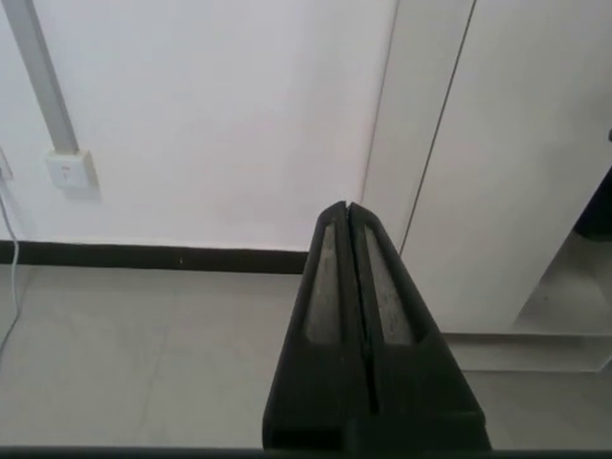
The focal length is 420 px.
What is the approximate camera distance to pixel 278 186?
30.72 inches

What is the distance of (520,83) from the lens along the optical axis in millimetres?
416

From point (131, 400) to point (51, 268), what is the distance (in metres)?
0.356

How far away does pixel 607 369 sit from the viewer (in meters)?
0.816

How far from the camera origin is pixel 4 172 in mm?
738

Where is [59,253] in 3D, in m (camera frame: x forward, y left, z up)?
(0.840, 0.498, -0.048)

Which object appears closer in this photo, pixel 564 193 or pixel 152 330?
pixel 564 193

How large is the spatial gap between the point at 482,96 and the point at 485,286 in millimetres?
307

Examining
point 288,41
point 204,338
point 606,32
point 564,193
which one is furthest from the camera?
point 204,338

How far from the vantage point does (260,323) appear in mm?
812

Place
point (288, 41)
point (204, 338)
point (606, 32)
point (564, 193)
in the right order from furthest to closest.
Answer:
1. point (204, 338)
2. point (288, 41)
3. point (564, 193)
4. point (606, 32)

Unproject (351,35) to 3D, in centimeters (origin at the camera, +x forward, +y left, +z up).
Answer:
(62.6, -6.8, 29.4)

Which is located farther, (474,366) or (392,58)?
(474,366)

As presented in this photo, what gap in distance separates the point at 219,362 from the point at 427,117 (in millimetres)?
549

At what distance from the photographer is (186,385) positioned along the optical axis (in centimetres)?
71.3

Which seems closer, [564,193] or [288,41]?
[564,193]

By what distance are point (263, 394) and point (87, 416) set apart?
28.3cm

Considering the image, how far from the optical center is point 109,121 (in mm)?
690

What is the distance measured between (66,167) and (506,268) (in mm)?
727

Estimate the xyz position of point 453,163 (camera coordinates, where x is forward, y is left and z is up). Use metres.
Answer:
(0.470, -0.168, 0.075)

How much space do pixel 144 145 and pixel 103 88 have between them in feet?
0.352

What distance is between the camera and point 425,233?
0.537 meters

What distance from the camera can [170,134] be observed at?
2.324 ft
